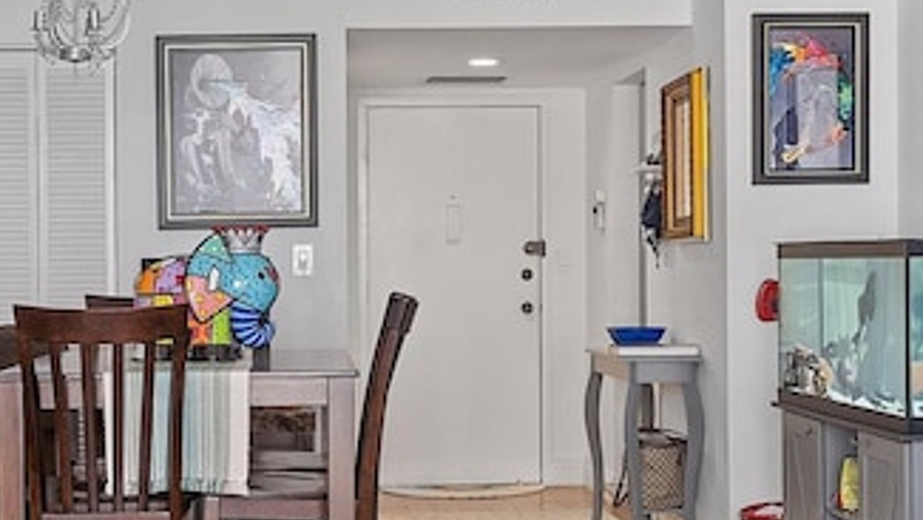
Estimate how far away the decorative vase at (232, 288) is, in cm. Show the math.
Opposite edges: (246, 227), (247, 349)
Real span: about 32.5 cm
Span in pixels = sqrt((247 - 246)^2 + (349 - 227)^2) = 122 px
Focal length: about 1790 px
Depth = focal length * real span / span in pixels = 1790 * 32.5 / 122 = 476.8 cm
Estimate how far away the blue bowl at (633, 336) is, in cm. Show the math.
Opposite edges: (607, 333), (666, 333)
Real span: about 22.9 cm
Span in pixels = 666 - 607 = 59 px
Depth = focal length * real span / span in pixels = 1790 * 22.9 / 59 = 694.8 cm
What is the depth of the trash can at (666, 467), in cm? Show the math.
Opposite edges: (662, 429), (666, 513)
Real span: about 32.7 cm
Span in pixels = sqrt((666 - 662)^2 + (513 - 429)^2) = 84 px
Depth = focal length * real span / span in pixels = 1790 * 32.7 / 84 = 696.8 cm
